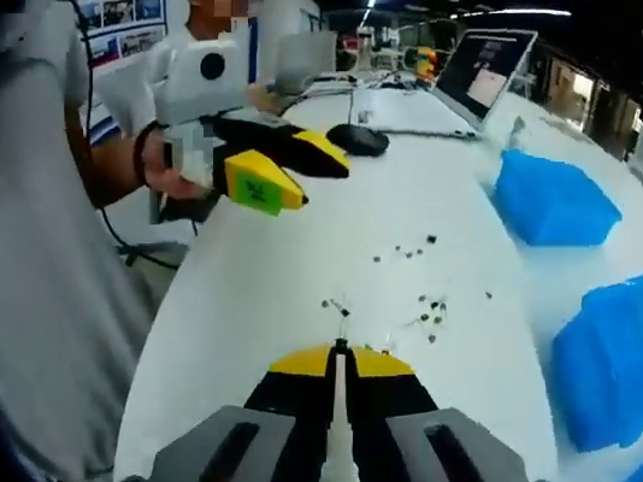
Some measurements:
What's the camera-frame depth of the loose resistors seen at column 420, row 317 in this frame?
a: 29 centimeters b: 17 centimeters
b
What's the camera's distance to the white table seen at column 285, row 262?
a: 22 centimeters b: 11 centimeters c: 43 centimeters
a
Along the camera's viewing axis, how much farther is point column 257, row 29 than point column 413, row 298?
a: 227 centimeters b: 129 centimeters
a
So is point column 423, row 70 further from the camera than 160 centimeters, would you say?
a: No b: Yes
a
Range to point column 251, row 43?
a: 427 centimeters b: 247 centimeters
b
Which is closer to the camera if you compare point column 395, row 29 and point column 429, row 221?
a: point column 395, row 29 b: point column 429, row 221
b
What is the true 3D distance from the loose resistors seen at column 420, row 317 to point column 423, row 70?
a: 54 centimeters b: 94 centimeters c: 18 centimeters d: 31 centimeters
b
